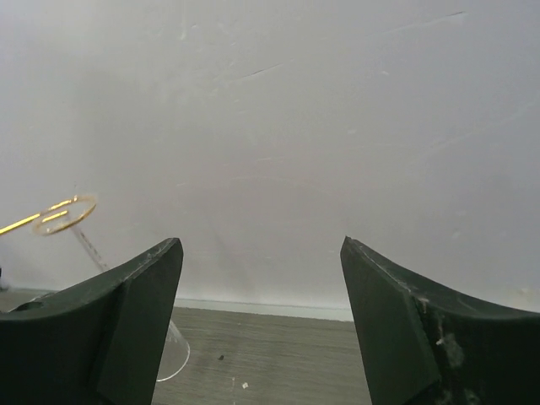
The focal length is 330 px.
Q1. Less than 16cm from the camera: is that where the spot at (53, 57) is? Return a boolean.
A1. False

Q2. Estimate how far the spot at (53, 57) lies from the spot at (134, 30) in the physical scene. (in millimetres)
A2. Roughly 124mm

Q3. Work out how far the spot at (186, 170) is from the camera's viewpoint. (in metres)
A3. Roughly 0.415m

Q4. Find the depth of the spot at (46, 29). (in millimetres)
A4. Roughly 360mm

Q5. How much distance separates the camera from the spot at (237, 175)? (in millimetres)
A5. Roughly 393mm

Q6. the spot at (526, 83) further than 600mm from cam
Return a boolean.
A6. False

